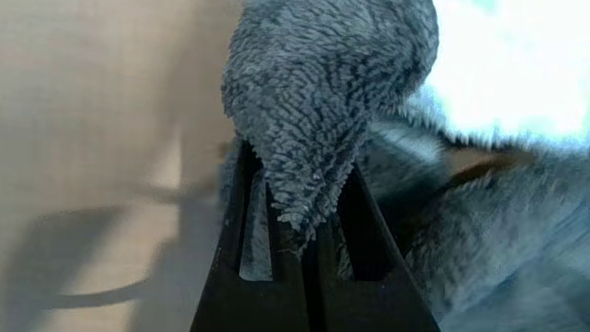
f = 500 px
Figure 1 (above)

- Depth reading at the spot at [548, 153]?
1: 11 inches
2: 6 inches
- 2
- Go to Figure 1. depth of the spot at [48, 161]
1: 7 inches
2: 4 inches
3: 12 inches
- 1
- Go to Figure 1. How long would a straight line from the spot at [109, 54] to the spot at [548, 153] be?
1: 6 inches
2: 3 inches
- 1
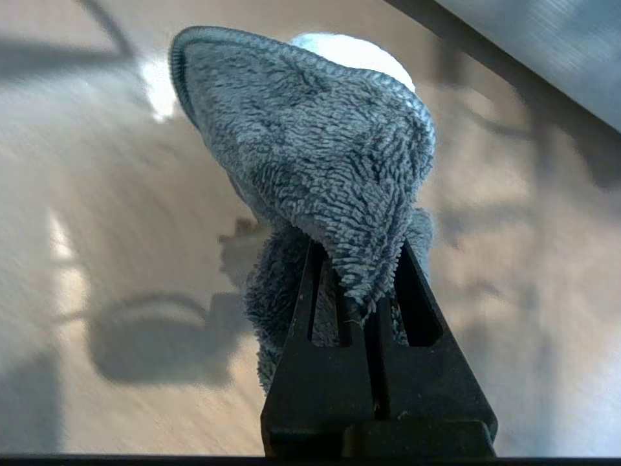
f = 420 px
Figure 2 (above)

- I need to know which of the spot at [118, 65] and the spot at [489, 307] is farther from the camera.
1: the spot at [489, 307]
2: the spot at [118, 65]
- 1
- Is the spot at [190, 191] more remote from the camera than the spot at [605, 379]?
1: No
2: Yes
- 1
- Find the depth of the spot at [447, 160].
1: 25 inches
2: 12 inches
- 2
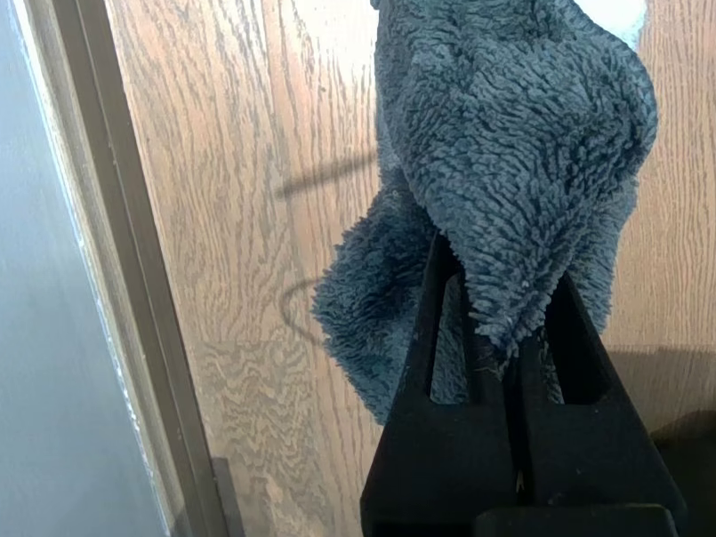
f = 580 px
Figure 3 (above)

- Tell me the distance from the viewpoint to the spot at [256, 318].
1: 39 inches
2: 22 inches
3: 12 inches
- 2
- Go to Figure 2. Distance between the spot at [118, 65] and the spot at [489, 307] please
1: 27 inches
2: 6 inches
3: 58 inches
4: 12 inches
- 4
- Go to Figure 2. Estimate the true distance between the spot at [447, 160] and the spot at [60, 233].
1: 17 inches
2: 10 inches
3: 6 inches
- 2
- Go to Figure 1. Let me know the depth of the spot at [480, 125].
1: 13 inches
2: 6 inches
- 2
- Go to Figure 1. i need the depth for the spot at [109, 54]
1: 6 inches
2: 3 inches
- 1
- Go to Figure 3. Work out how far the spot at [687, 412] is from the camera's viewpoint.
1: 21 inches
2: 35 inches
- 1
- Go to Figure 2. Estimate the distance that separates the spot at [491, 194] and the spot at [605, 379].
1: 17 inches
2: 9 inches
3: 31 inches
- 2
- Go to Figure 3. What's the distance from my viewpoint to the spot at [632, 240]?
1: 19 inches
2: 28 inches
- 1
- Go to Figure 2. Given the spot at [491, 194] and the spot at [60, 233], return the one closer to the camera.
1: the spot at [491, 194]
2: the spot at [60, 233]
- 2
